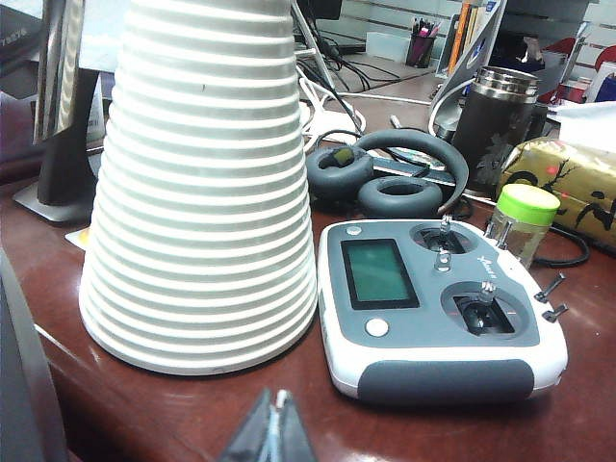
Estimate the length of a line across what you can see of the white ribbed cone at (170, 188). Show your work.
Physical size ~ 12.6 cm
Endpoints: (96, 188), (307, 188)
Size in the image = 307 - 96 = 211 px
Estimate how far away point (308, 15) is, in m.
1.14
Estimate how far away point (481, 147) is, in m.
0.57
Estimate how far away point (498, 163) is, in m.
0.57
